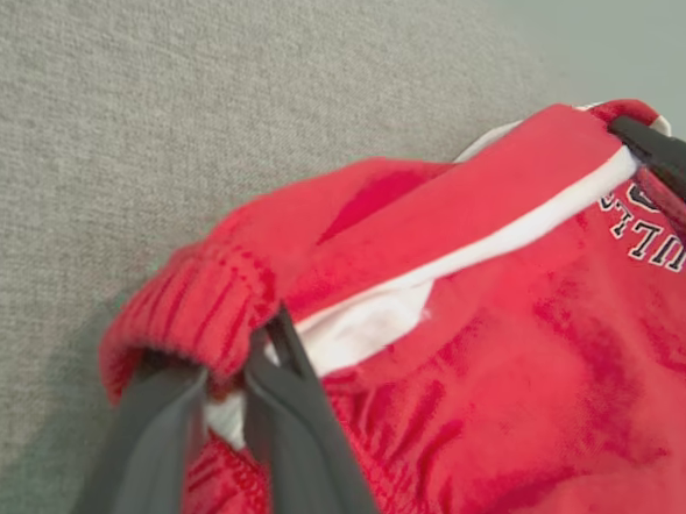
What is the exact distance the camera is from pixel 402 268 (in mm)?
149

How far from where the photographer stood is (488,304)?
0.617 feet

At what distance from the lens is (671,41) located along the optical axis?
879 millimetres

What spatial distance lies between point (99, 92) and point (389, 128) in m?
0.105

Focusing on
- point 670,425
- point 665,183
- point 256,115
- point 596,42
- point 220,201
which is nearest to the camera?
point 220,201

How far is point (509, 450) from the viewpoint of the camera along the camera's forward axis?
162mm

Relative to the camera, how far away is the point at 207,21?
0.525ft

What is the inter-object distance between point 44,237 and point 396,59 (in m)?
0.160

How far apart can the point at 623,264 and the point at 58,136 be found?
0.736 feet

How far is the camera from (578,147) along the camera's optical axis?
26.0 centimetres

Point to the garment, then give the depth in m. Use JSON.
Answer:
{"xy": [501, 421], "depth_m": 0.165}

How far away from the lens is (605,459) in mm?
178

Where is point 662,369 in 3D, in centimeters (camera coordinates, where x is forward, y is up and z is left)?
(22.1, -3.8, -10.7)

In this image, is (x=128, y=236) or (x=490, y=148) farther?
(x=490, y=148)

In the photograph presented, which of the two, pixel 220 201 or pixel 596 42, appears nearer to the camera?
pixel 220 201

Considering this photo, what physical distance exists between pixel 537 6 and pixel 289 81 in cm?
70.7

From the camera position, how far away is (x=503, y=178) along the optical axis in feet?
0.666

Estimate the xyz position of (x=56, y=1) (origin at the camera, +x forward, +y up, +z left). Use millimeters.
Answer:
(125, 63, 68)
